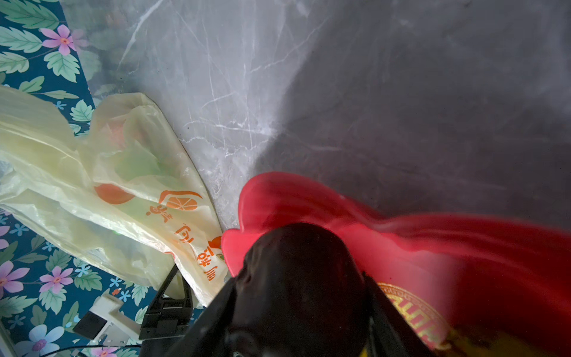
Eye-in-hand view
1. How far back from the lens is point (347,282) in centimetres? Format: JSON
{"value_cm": 7.6}
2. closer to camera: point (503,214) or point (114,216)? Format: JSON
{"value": "point (503,214)"}
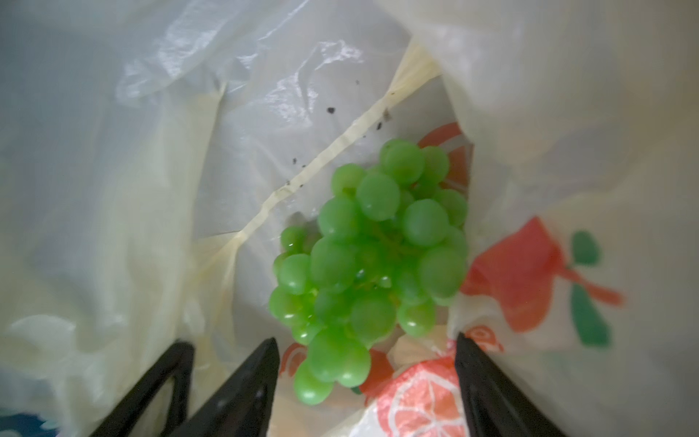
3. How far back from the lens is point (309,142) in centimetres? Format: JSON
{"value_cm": 16.8}
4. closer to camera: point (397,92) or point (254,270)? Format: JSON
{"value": "point (397,92)"}
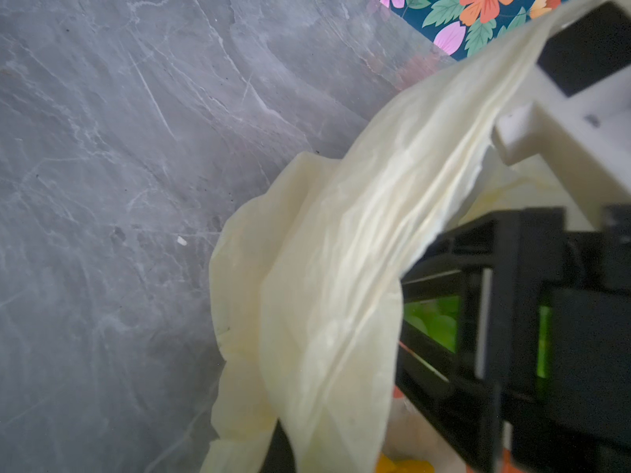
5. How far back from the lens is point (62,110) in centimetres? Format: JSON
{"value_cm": 15.0}
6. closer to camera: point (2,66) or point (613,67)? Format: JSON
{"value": "point (613,67)"}
